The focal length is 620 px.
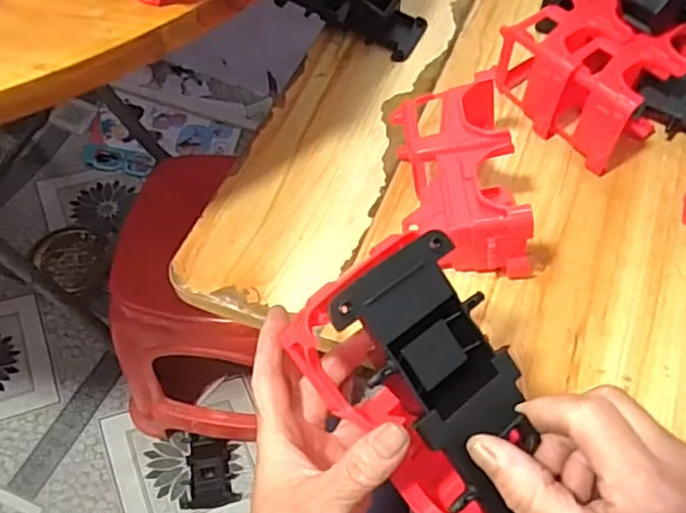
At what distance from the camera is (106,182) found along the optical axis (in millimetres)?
1246

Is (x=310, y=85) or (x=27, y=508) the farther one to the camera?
(x=27, y=508)

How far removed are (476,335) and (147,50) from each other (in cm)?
25.0

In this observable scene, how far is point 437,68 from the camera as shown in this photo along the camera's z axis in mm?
620

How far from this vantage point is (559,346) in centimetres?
44.8

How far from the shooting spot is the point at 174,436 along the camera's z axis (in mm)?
946

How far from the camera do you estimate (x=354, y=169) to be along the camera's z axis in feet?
1.78

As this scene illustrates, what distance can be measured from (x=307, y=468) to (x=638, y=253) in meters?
0.34

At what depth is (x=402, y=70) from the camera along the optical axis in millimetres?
620

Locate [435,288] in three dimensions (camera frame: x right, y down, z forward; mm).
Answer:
(43, 15, 290)

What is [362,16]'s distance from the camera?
63.2 cm

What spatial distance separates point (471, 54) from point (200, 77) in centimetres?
90.5

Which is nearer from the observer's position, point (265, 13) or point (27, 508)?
point (27, 508)

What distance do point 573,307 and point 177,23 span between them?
0.34 metres

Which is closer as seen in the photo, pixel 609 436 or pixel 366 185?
pixel 609 436

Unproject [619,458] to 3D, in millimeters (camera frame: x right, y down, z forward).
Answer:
(103, 75, 227)

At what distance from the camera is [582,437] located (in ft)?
0.78

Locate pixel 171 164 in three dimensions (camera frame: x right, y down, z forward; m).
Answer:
(-0.230, -0.124, 0.840)

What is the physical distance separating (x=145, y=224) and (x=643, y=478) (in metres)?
0.66

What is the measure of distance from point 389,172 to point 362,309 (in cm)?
28.2

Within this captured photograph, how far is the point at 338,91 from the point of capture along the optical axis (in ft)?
1.97

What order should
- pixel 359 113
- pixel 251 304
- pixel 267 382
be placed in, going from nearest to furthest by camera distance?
1. pixel 267 382
2. pixel 251 304
3. pixel 359 113

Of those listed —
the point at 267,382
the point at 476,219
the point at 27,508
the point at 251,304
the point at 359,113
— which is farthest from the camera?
the point at 27,508
